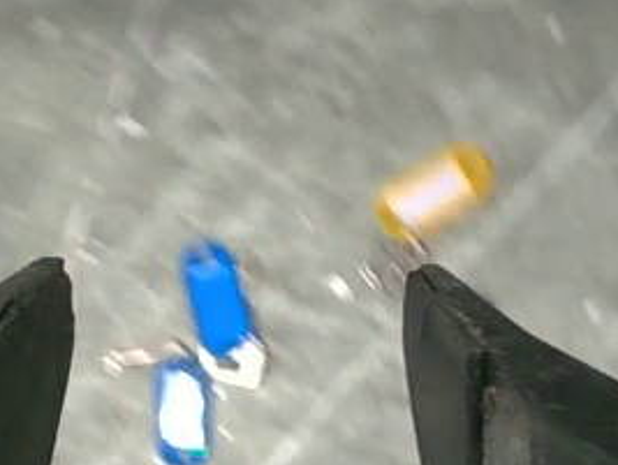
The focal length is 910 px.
Looking at point (x=609, y=19) and point (x=584, y=449), what sits nearer the lens is point (x=584, y=449).
In this image, the depth of point (x=364, y=396) is roughly 0.37 m.
Going straight from point (x=584, y=449) to point (x=362, y=399) covers 0.31 m.
